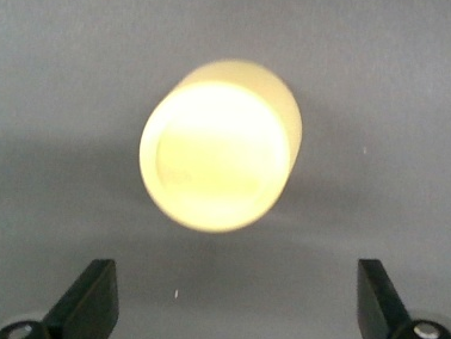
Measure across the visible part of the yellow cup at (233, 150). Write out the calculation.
True size: about 5.6 cm
Opposite edges: (154, 111), (287, 178)
Size in pixels = sqrt((287 - 154)^2 + (178 - 111)^2) = 149 px
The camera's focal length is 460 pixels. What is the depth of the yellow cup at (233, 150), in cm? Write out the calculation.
Depth = focal length * true size / size in pixels = 460 * 5.6 / 149 = 17.3 cm
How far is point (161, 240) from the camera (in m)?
0.263
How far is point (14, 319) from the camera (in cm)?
26.9
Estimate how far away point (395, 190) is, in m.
0.258
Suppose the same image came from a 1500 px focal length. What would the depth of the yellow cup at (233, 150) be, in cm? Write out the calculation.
Depth = focal length * true size / size in pixels = 1500 * 5.6 / 149 = 56.4 cm
